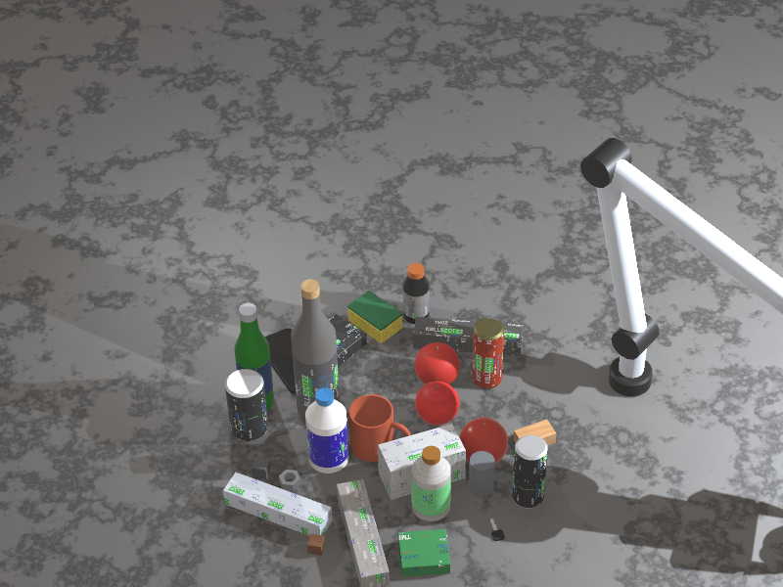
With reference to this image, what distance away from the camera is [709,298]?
3.178m

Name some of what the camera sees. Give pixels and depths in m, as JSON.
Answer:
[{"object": "sponge", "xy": [375, 316], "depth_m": 3.102}, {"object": "can", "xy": [487, 353], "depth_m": 2.956}]

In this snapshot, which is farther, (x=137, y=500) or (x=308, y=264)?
(x=308, y=264)

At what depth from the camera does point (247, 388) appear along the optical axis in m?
2.871

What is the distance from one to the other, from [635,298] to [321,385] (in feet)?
1.823

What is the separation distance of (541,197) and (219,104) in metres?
0.734

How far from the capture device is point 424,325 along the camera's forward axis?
3.089 metres

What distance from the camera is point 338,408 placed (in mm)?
2822

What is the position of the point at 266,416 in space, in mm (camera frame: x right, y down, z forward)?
(-216, 213, 2942)

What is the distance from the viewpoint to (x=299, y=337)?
284.5 cm

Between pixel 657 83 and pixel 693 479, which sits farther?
pixel 657 83

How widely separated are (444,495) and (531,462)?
15.6 cm

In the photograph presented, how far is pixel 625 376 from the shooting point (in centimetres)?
299.4

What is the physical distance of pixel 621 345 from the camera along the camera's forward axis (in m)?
2.937

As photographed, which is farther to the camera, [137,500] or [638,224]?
[638,224]

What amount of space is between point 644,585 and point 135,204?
4.281 feet

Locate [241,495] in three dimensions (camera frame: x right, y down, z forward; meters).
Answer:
(-0.249, 0.335, 2.816)

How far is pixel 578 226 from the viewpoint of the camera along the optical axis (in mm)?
3325
